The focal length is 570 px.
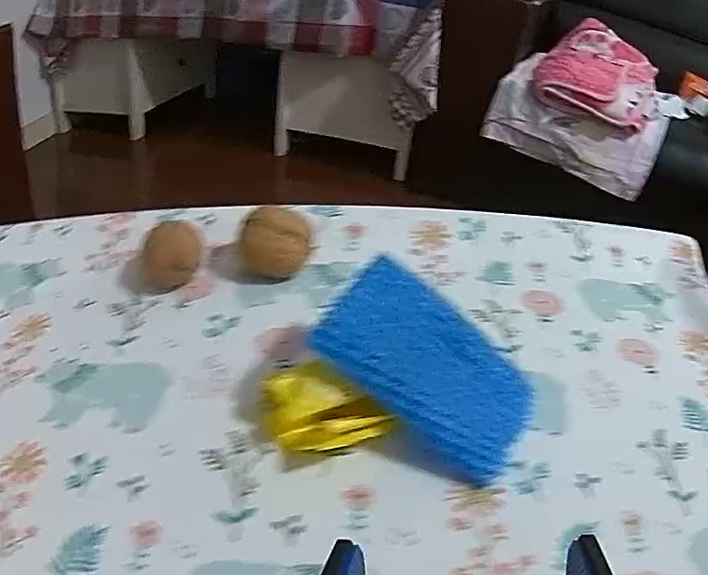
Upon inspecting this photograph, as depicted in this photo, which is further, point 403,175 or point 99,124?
point 99,124

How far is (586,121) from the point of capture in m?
1.14

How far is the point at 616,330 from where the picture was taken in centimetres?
28.7

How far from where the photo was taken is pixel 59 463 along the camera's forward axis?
7.83 inches

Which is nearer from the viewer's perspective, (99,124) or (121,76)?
(121,76)

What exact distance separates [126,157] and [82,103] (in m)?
0.36

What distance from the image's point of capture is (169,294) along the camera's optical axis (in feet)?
0.93

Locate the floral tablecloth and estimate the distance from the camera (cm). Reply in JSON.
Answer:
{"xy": [8, 523], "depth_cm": 17.5}

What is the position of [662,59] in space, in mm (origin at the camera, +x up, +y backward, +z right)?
(694, -1366, 813)

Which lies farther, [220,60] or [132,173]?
[220,60]

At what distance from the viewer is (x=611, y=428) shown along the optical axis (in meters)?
0.23

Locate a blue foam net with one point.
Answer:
(423, 374)

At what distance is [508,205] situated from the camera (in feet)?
4.50

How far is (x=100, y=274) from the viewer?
29.6 centimetres

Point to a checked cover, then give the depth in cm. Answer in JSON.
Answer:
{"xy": [252, 6], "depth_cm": 134.7}

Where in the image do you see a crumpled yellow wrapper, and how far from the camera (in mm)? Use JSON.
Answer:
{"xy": [315, 417], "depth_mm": 206}

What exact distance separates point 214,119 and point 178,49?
0.937ft

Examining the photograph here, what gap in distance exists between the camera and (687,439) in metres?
0.23

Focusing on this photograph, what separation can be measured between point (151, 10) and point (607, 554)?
1715mm

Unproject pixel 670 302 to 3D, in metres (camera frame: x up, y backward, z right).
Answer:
(-0.003, -0.313, 0.191)

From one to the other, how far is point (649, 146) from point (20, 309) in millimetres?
1204
